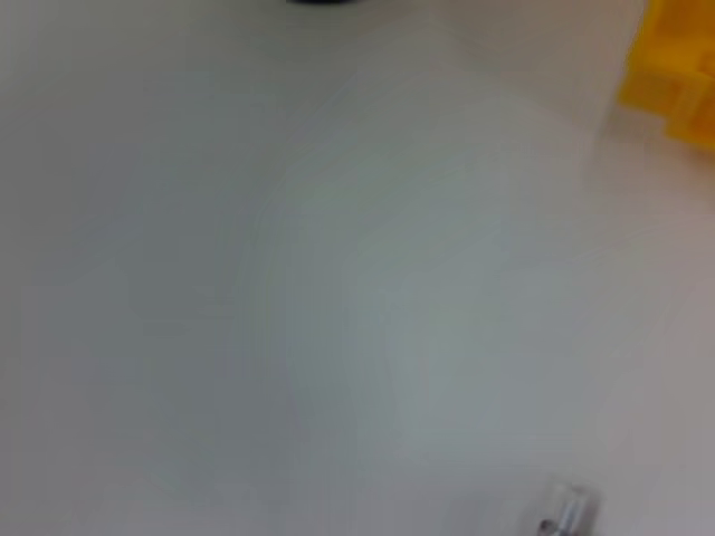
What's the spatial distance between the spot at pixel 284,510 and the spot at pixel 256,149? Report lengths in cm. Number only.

11.0

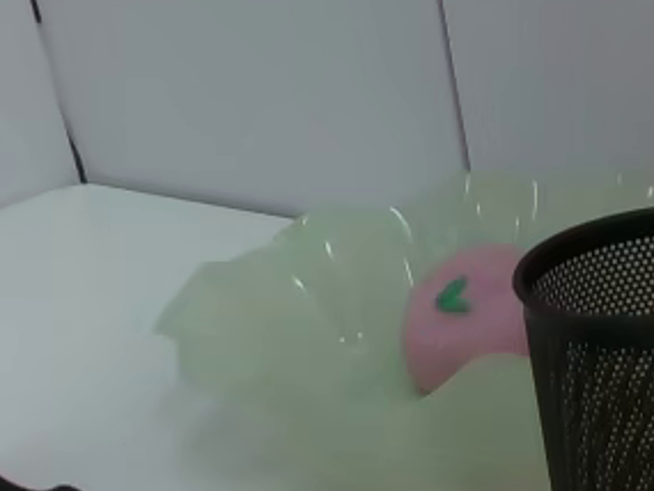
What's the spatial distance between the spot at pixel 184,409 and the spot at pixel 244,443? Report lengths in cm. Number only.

5.3

